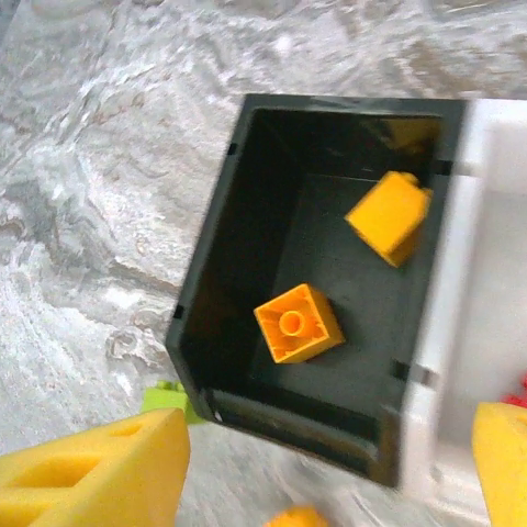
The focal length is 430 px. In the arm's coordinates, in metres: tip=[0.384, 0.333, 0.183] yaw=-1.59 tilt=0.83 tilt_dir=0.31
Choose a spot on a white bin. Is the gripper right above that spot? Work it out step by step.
White bin: pixel (522, 181)
Going straight down, the gripper lands at: (401, 419)
Gap right in the image ≈ 0.065 m
Gap up in the image ≈ 0.118 m
Image right, in the arm's axes = (cos(yaw), sin(yaw)) = (cos(-1.59), sin(-1.59)) = (-0.019, -1.000)
Image up, in the arm's axes = (-sin(yaw), cos(yaw)) = (1.000, -0.019)
Move = gap right · image right + gap up · image up = 0.065 · (-0.019, -1.000) + 0.118 · (1.000, -0.019) = (0.117, -0.067) m
Target = tip + move = (0.384, 0.333) + (0.117, -0.067) = (0.501, 0.266) m
Length of the move = √(0.117² + (-0.067)²) = 0.135 m
Lined up (within 0.02 m)? 0.135 ≥ 0.02, so no
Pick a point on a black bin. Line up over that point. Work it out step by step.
Black bin: pixel (216, 288)
Going straight down, the gripper lands at: (401, 419)
Gap right in the image ≈ -0.096 m
Gap up in the image ≈ 0.066 m
Image right, in the arm's axes = (cos(yaw), sin(yaw)) = (cos(-1.59), sin(-1.59)) = (-0.019, -1.000)
Image up, in the arm's axes = (-sin(yaw), cos(yaw)) = (1.000, -0.019)
Move = gap right · image right + gap up · image up = -0.096 · (-0.019, -1.000) + 0.066 · (1.000, -0.019) = (0.068, 0.095) m
Target = tip + move = (0.384, 0.333) + (0.068, 0.095) = (0.452, 0.428) m
Length of the move = √(0.068² + 0.095²) = 0.117 m
Lined up before the move (within 0.02 m)? 0.117 ≥ 0.02, so no
